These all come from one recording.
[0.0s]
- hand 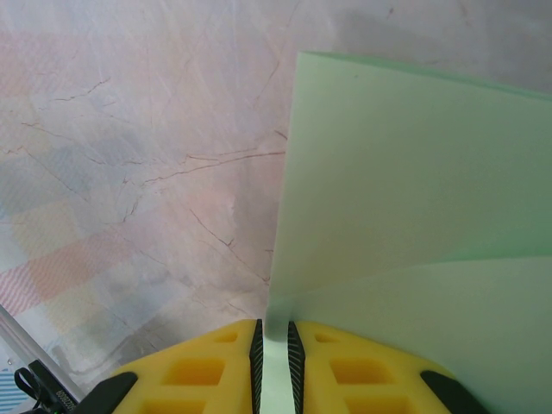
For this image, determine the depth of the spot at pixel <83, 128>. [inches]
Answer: Estimated at 4.9 inches.
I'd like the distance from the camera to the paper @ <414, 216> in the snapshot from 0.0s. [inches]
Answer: Depth: 2.3 inches.
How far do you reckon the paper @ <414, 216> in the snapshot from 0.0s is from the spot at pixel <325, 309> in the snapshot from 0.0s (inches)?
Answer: Straight line: 1.3 inches.
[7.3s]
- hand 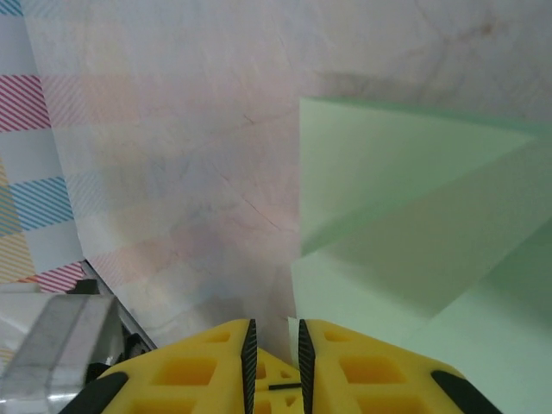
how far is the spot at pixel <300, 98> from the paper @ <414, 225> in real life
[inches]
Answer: Best guess: 2.5 inches.
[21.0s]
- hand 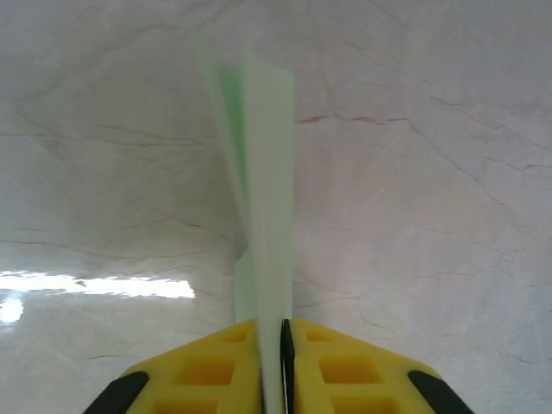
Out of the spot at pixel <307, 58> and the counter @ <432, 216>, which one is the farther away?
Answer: The farther one is the counter @ <432, 216>.
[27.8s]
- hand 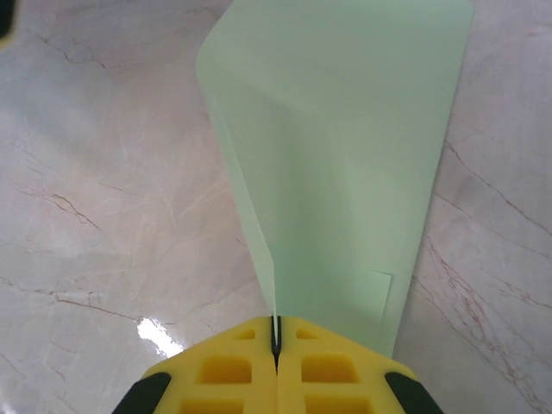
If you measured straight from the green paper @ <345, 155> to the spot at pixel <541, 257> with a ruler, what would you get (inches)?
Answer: Around 2.4 inches.
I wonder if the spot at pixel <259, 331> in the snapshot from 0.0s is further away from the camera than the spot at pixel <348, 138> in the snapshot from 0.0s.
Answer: yep
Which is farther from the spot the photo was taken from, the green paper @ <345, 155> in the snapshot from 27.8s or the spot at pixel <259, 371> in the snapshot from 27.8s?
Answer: My answer is the green paper @ <345, 155> in the snapshot from 27.8s.
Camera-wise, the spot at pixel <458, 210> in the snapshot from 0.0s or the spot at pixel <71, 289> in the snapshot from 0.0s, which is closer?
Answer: The spot at pixel <458, 210> in the snapshot from 0.0s is the nearer one.
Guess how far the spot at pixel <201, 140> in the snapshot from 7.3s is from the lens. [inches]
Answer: I'd estimate 7.6 inches.
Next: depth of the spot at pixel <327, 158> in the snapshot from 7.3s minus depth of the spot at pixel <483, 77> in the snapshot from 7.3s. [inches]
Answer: Around 1.7 inches, I think.
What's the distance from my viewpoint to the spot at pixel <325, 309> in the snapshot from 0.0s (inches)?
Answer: I'd say 3.2 inches.
